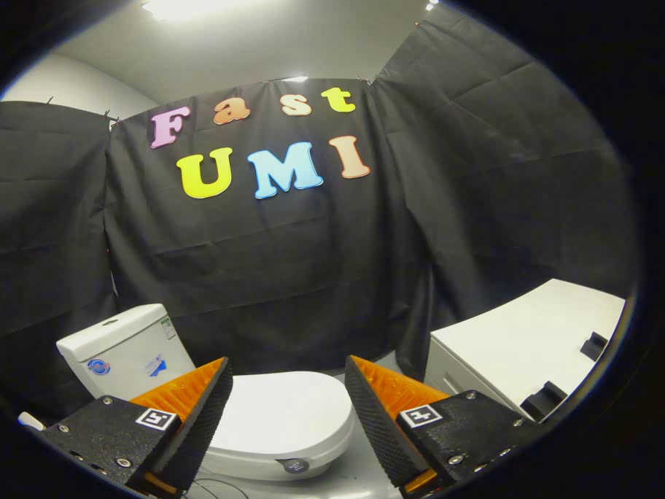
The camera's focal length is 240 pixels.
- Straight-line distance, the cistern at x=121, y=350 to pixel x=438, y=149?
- about 144.8 centimeters
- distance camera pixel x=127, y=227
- about 93.2 centimeters
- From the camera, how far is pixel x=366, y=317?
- about 122.0 centimeters
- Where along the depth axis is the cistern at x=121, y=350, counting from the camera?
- about 31.9 centimeters
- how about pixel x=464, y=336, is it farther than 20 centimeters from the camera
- yep
